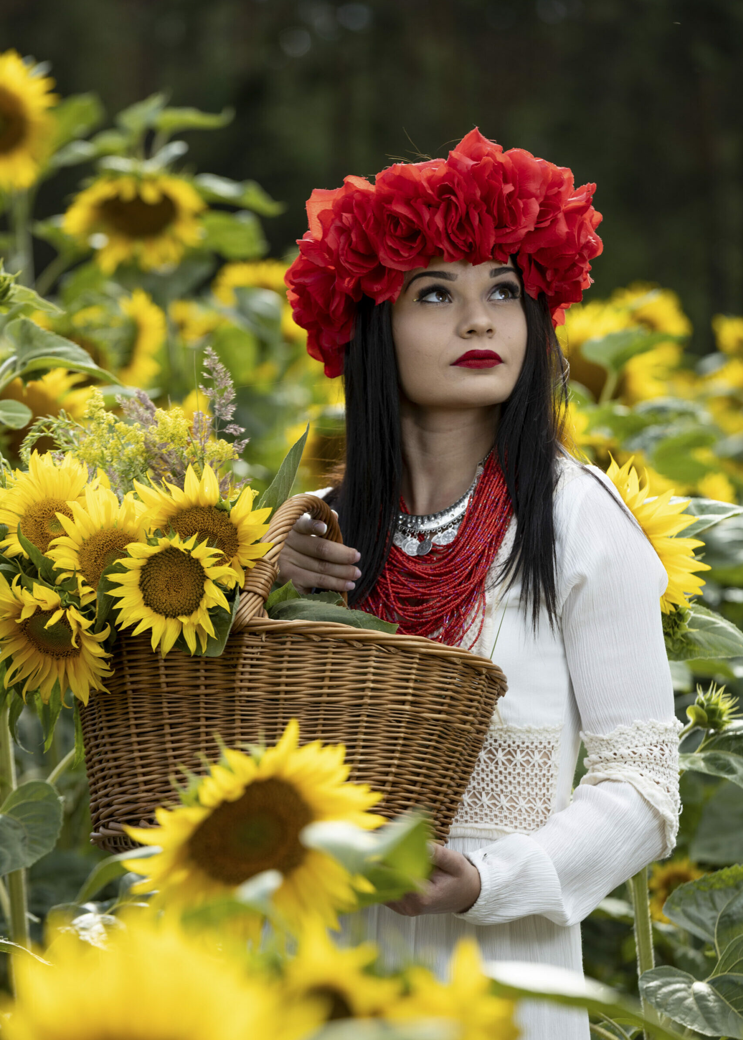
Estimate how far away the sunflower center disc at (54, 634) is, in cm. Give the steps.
Opposite edges: (22, 631), (73, 631)
Actual size ≈ 4.1 cm
Size in the image = 73 - 22 = 51 px
Focal length ≈ 5010 px
Distance = focal length * actual size / size in the image = 5010 * 4.1 / 51 = 402.8 cm
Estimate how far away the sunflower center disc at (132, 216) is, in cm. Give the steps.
Opposite edges: (96, 217), (177, 215)
Actual size ≈ 8.5 cm
Size in the image = sqrt((177 - 96)^2 + (217 - 215)^2) = 81 px
Distance = focal length * actual size / size in the image = 5010 * 8.5 / 81 = 525.7 cm
